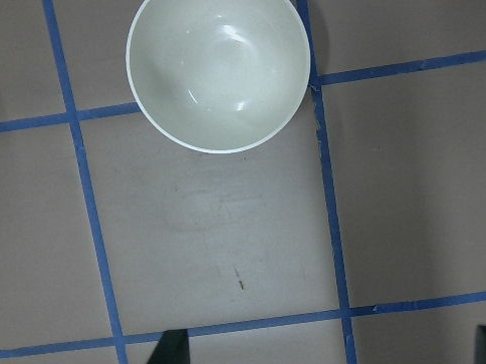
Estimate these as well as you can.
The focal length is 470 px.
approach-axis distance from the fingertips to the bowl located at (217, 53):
30 cm
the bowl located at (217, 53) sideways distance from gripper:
Left: 9 cm
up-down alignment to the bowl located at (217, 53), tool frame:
Up: 14 cm
